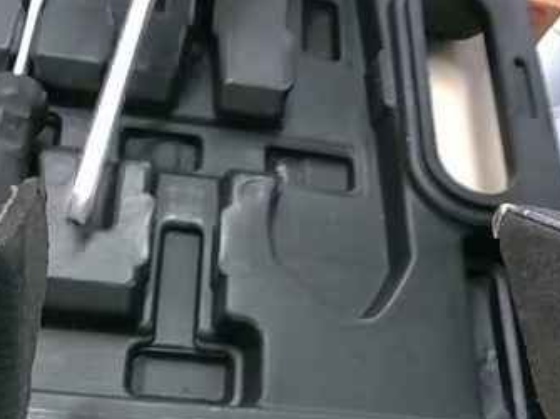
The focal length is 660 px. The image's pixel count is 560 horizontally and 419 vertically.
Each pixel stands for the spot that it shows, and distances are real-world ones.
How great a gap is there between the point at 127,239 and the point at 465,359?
0.304 feet

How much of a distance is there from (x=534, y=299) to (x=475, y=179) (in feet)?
0.453

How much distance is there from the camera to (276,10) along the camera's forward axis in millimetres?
215

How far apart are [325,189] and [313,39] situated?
2.52 inches

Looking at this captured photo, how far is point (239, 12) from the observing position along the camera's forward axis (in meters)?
0.212

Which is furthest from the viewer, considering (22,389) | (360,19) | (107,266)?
(360,19)

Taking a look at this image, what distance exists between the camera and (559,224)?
0.088 meters

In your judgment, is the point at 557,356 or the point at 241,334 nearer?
the point at 557,356

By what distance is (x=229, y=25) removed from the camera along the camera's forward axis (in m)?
0.208

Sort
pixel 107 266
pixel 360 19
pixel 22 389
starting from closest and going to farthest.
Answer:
pixel 22 389 < pixel 107 266 < pixel 360 19

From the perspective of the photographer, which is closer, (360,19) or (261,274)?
(261,274)

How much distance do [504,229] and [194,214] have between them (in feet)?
0.332

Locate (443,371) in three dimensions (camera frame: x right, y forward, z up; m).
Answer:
(0.042, 0.168, -0.041)

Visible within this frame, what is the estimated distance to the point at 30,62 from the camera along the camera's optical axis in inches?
7.51

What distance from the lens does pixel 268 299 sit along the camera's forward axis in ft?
0.552

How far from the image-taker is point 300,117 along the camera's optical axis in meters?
0.214

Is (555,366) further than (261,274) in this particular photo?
No

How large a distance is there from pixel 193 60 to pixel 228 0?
0.022 m

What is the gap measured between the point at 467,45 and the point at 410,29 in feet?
0.127

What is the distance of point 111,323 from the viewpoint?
0.160 m

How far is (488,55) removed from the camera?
0.241m

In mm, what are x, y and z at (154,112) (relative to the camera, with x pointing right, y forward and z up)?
(-38, 200, 29)

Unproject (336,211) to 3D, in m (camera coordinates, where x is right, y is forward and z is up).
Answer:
(0.016, 0.197, -0.001)
